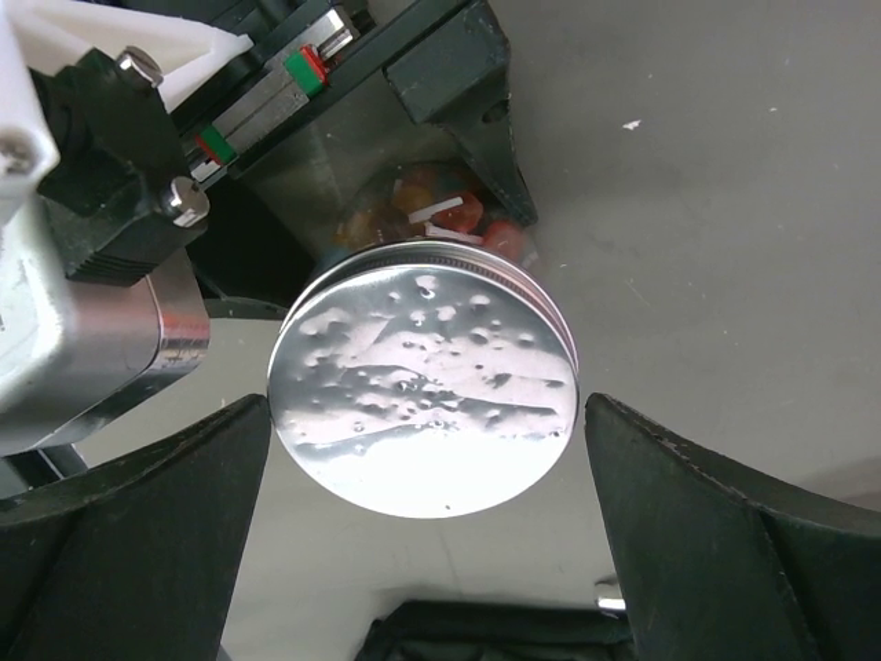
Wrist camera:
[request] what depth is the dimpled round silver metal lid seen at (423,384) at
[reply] About 5.6 inches
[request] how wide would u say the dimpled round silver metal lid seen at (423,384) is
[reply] About 3.2 inches
